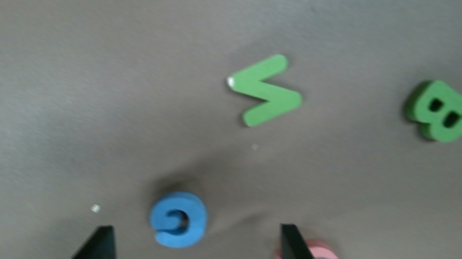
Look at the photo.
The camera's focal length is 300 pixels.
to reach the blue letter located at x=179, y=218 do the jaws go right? nope
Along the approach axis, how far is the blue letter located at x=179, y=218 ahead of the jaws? 0.006 metres more.
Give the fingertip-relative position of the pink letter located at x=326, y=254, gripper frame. Move 0.073 metres right, 0.016 metres down and 0.003 metres forward.
